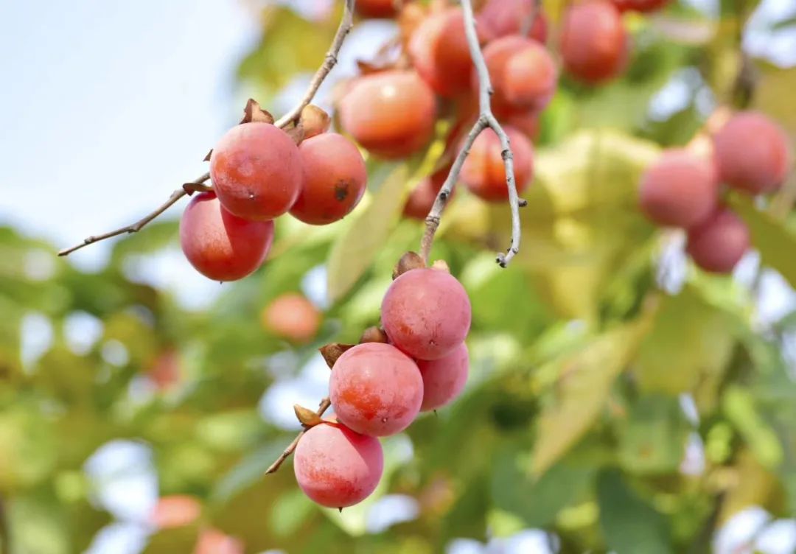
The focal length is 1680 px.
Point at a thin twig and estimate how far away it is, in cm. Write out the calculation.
Location: (139, 222)
Endpoints: (58, 254), (209, 177)
Span in pixels = sqrt((209 - 58)**2 + (254 - 177)**2) = 169 px
Actual span ~ 6.7 cm
Distance from the camera = focal length * actual span / span in pixels = 1680 * 6.7 / 169 = 66.6 cm
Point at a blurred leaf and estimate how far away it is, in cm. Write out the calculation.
Location: (583, 392)
Endpoints: (531, 471), (648, 314)
Span in pixels = sqrt((648 - 531)**2 + (471 - 314)**2) = 196 px
Actual span ~ 11.4 cm
Distance from the camera = focal length * actual span / span in pixels = 1680 * 11.4 / 196 = 97.7 cm
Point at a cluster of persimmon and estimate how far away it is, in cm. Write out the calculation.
Location: (387, 384)
Endpoints: (315, 502), (454, 277)
Span in pixels = sqrt((454 - 315)**2 + (502 - 277)**2) = 264 px
Actual span ~ 10.2 cm
Distance from the camera = focal length * actual span / span in pixels = 1680 * 10.2 / 264 = 64.9 cm
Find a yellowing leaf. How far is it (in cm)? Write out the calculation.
Location: (365, 234)
Endpoints: (329, 296), (407, 167)
Span in pixels = sqrt((407 - 329)**2 + (296 - 167)**2) = 151 px
Actual span ~ 7.5 cm
Distance from the camera = focal length * actual span / span in pixels = 1680 * 7.5 / 151 = 83.4 cm
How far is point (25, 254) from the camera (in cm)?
132.3
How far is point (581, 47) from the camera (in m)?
1.028
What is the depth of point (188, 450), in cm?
125.3
